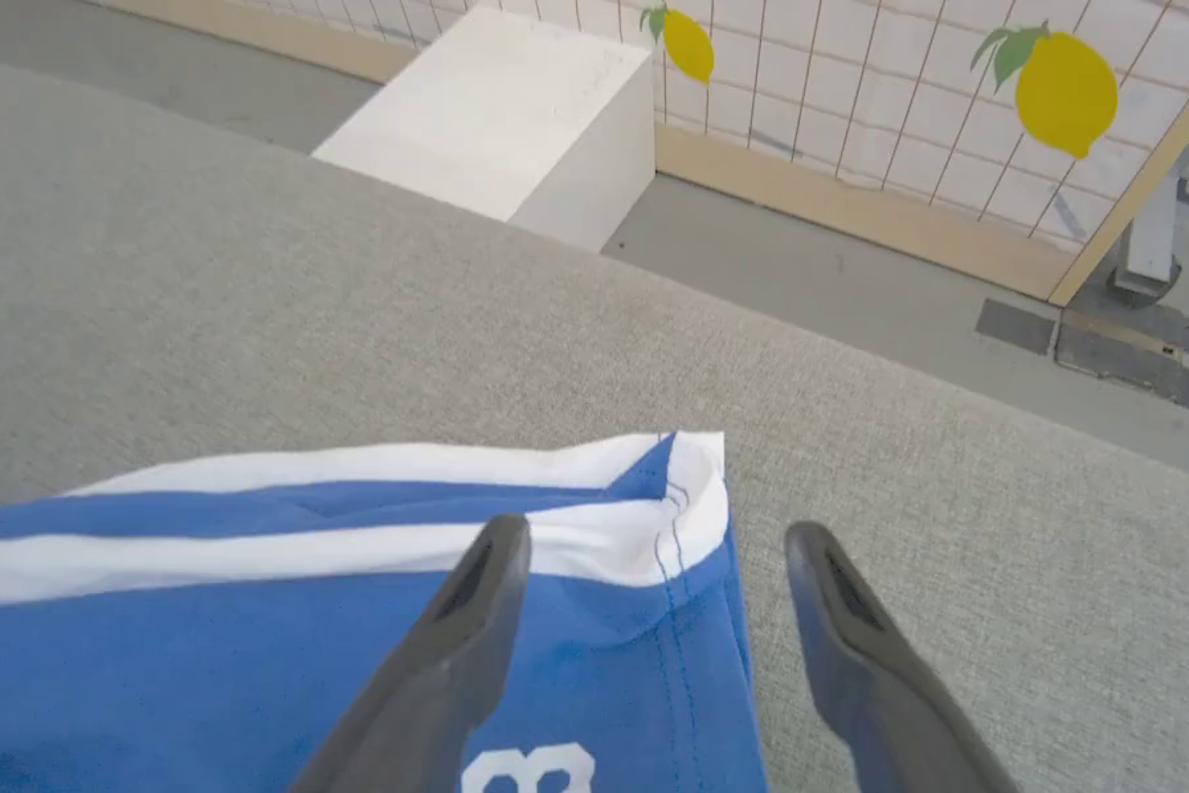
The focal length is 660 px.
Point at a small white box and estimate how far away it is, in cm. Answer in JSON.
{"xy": [506, 130], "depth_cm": 60.4}
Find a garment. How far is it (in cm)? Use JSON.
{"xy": [82, 659], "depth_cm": 13.8}
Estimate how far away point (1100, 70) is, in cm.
48.0
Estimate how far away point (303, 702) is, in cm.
14.3
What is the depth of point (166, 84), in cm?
91.5
